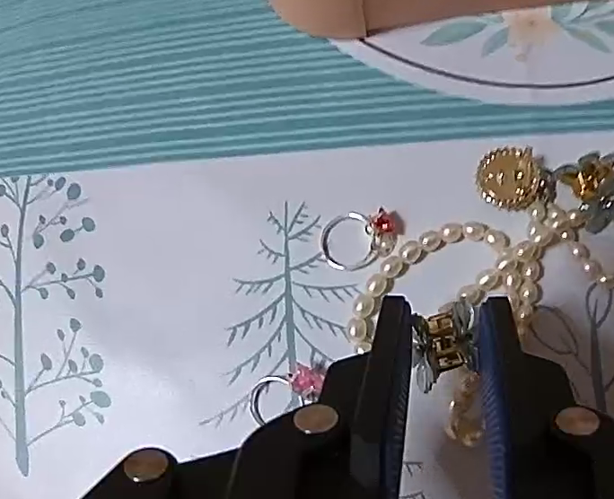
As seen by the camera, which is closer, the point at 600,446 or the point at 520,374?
the point at 600,446

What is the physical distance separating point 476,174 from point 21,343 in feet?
0.543

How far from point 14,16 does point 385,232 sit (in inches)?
8.25

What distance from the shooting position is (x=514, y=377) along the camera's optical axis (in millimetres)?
89

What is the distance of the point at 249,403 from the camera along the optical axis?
15.6 cm

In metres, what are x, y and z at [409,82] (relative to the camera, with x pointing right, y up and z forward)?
(0.033, 0.055, 0.175)

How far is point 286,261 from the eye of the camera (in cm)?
16.6

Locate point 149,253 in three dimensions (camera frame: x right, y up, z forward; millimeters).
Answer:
(-52, -2, 176)

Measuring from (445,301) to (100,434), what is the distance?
117mm

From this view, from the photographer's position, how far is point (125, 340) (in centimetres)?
16.9

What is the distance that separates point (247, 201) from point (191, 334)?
45 millimetres

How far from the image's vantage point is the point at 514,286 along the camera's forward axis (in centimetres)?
14.8

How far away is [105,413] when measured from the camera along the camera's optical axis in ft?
0.539

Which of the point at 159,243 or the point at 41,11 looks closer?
the point at 159,243

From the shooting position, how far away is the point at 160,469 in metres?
0.075

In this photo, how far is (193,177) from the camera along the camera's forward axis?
180mm

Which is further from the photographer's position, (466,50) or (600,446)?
(466,50)

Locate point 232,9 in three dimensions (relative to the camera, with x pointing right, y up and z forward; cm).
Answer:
(-3.2, 9.0, 19.9)

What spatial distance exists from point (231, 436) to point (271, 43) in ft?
0.435

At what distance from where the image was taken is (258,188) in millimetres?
175

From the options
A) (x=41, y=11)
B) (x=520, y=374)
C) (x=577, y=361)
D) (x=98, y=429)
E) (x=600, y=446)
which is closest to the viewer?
(x=600, y=446)

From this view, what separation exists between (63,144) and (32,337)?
72 millimetres

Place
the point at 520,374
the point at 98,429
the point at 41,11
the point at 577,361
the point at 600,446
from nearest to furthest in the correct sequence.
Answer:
the point at 600,446 < the point at 520,374 < the point at 577,361 < the point at 98,429 < the point at 41,11
